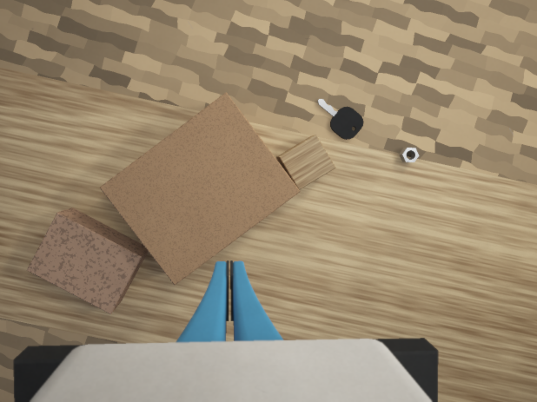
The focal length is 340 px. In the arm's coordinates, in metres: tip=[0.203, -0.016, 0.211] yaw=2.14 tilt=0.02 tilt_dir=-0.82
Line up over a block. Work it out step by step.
Block: at (306, 161)
Where the gripper would land: (232, 225)
Offset right in the picture ≈ 0.061 m
Offset up in the picture ≈ 0.047 m
Picture right, in the arm's axes = (cos(yaw), sin(yaw)) = (cos(2.14), sin(2.14)) = (-0.539, 0.842)
Picture up, in the arm's axes = (-sin(yaw), cos(yaw)) = (-0.842, -0.539)
Move = offset right × picture right + offset up × picture up = 0.061 × (-0.539, 0.842) + 0.047 × (-0.842, -0.539) = (-0.072, 0.026) m
Target = tip + move = (0.203, -0.016) + (-0.072, 0.026) = (0.131, 0.010) m
Length of the move = √((-0.072)² + 0.026²) = 0.077 m
Lined up before moving (within 0.02 m)? 0.077 ≥ 0.02, so no
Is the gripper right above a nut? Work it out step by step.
Nut: at (413, 153)
Where the gripper would land: (232, 225)
Offset right in the picture ≈ 0.161 m
Offset up in the picture ≈ 0.055 m
Picture right, in the arm's axes = (cos(yaw), sin(yaw)) = (cos(2.14), sin(2.14)) = (-0.539, 0.842)
Picture up, in the arm's axes = (-sin(yaw), cos(yaw)) = (-0.842, -0.539)
Move = offset right × picture right + offset up × picture up = 0.161 × (-0.539, 0.842) + 0.055 × (-0.842, -0.539) = (-0.133, 0.106) m
Target = tip + move = (0.203, -0.016) + (-0.133, 0.106) = (0.070, 0.090) m
Length of the move = √((-0.133)² + 0.106²) = 0.170 m
Lined up (within 0.02 m)? 0.170 ≥ 0.02, so no
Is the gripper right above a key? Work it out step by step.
Key: at (343, 121)
Where the gripper would land: (232, 225)
Offset right in the picture ≈ 0.099 m
Offset up in the picture ≈ 0.084 m
Picture right, in the arm's axes = (cos(yaw), sin(yaw)) = (cos(2.14), sin(2.14)) = (-0.539, 0.842)
Picture up, in the arm's axes = (-sin(yaw), cos(yaw)) = (-0.842, -0.539)
Move = offset right × picture right + offset up × picture up = 0.099 × (-0.539, 0.842) + 0.084 × (-0.842, -0.539) = (-0.124, 0.038) m
Target = tip + move = (0.203, -0.016) + (-0.124, 0.038) = (0.079, 0.022) m
Length of the move = √((-0.124)² + 0.038²) = 0.130 m
Lined up (within 0.02 m)? 0.130 ≥ 0.02, so no
